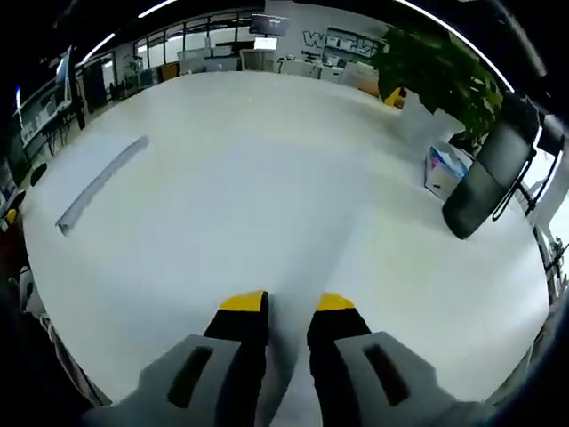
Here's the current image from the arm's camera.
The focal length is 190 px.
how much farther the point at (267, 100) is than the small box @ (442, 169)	0.206 meters
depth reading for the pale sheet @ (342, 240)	0.166 meters
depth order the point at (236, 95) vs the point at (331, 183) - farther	the point at (236, 95)
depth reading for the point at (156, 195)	0.177 meters
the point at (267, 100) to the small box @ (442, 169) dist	0.422 meters
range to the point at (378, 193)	0.218 meters
